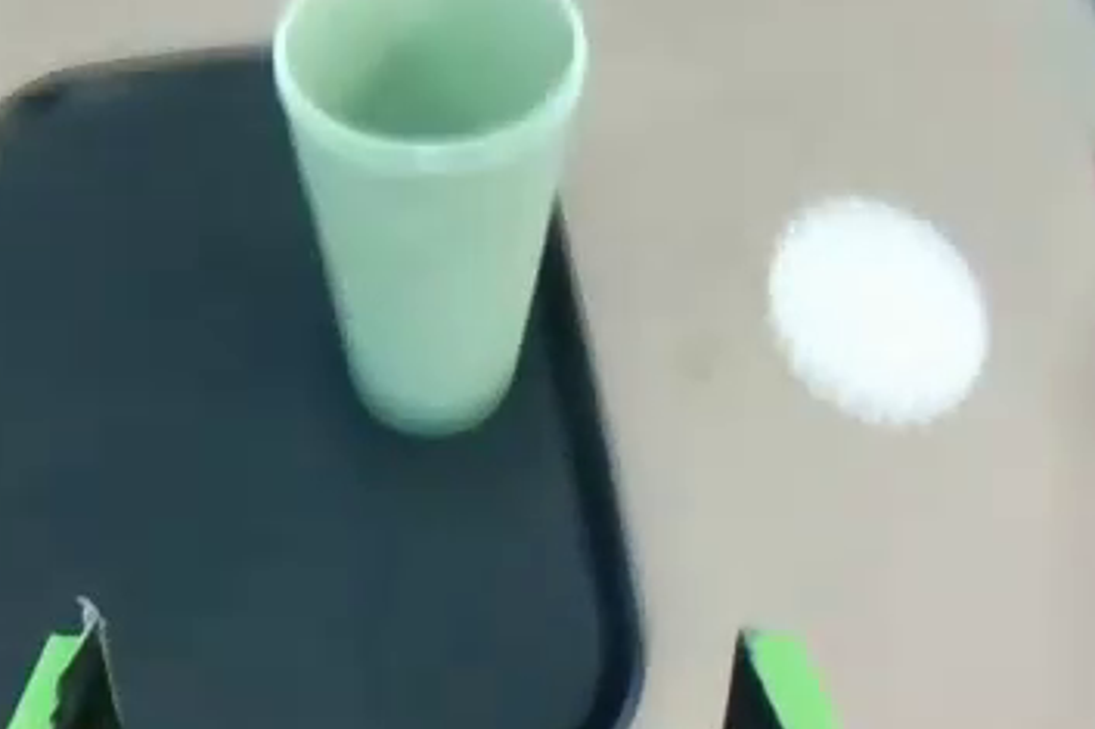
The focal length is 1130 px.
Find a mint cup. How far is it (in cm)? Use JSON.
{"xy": [432, 178], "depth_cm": 28.6}
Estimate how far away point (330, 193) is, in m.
0.311
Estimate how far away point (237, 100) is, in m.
0.505
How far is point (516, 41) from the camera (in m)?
0.330
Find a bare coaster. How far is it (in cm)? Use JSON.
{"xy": [882, 308], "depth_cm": 44.7}
